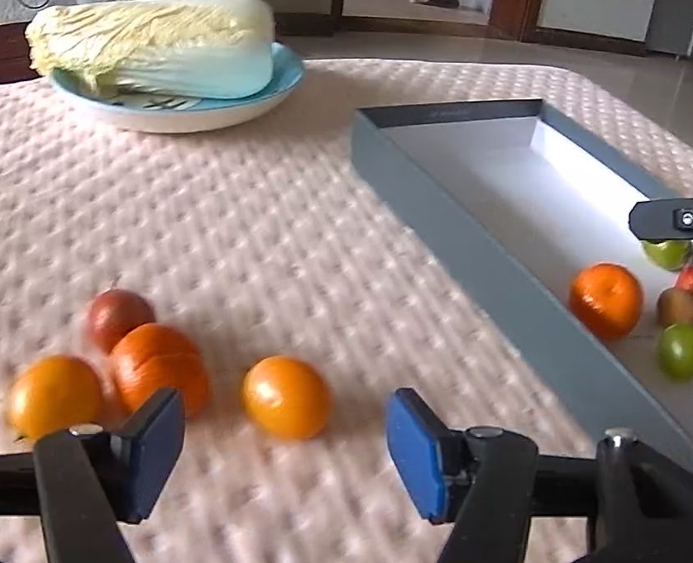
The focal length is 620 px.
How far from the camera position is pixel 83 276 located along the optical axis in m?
0.291

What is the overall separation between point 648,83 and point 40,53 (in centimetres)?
285.5

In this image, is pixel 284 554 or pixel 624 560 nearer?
pixel 624 560

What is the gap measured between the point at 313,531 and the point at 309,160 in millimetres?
273

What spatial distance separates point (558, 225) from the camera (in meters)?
0.390

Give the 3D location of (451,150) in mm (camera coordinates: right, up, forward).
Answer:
(78, 95, 443)

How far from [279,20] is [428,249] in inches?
78.98

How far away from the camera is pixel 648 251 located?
369mm

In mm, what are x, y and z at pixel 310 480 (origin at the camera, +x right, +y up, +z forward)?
(-12, -75, 223)

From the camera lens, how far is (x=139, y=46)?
41.2cm

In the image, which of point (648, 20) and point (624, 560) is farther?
point (648, 20)

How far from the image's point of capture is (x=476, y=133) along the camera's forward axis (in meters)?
0.450

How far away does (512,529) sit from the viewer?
0.073 meters

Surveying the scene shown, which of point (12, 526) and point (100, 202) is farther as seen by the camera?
point (100, 202)

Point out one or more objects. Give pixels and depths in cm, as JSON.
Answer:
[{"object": "blue plate", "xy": [205, 116], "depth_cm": 39.7}, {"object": "tangerine", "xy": [158, 368], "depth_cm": 21.7}, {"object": "orange", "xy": [286, 399], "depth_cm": 22.3}, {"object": "dark red fruit", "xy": [121, 318], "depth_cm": 24.0}, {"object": "napa cabbage", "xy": [155, 45], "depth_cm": 41.4}]

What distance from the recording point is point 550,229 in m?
0.384

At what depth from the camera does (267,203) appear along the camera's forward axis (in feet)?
1.204

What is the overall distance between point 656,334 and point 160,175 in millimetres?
314
